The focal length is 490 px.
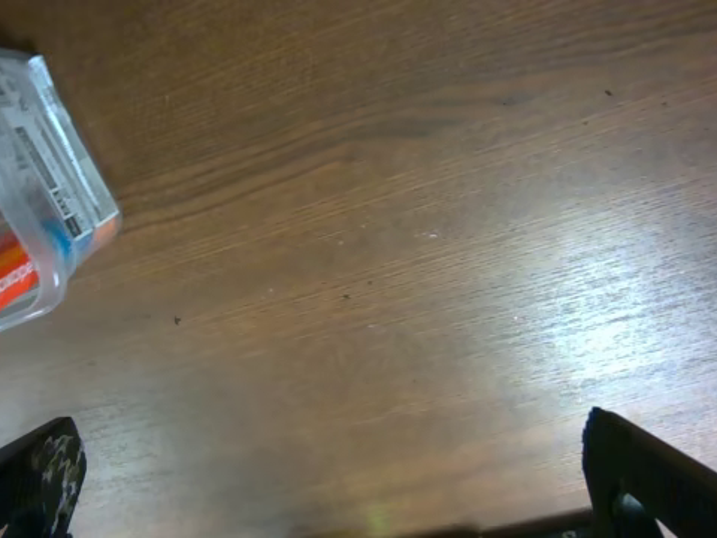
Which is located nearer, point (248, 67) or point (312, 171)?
point (248, 67)

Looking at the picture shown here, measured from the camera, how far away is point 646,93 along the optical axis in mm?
274

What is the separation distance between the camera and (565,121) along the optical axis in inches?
10.96

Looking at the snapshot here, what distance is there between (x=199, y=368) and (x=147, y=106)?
176mm

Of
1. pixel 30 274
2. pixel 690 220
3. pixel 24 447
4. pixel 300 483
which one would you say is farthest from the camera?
pixel 300 483

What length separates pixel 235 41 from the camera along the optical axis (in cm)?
25.6

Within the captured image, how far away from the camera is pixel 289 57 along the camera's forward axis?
0.260 m

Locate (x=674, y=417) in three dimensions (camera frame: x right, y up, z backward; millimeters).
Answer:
(218, -103, -356)

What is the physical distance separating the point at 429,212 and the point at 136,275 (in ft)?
0.626

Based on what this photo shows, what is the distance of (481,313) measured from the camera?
0.322 metres

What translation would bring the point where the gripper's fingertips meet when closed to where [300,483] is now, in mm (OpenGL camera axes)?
(-36, -132, -278)

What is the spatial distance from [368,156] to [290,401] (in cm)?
18.0

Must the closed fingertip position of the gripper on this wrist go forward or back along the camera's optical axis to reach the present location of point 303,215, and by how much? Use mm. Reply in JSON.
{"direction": "forward", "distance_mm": 199}

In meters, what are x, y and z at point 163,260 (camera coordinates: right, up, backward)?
(-0.125, 0.005, -0.301)

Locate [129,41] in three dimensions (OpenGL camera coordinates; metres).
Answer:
(-0.126, 0.125, -0.253)

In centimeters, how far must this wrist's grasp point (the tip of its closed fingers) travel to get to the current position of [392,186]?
21.3

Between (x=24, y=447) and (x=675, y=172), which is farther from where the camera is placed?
(x=675, y=172)

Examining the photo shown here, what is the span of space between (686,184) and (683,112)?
41 mm

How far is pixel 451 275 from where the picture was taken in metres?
0.311

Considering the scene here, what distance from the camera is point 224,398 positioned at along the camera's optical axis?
1.122 ft

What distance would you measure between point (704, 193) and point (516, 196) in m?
0.107

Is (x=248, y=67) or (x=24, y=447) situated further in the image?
(x=248, y=67)

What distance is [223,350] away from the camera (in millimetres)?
327

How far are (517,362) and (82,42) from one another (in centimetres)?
33.0

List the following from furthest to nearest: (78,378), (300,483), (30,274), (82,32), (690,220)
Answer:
(300,483) > (78,378) > (690,220) > (82,32) > (30,274)

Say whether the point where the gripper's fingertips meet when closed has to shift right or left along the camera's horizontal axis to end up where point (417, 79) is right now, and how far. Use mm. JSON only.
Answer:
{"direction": "right", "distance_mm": 41}

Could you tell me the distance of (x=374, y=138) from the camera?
10.94 inches
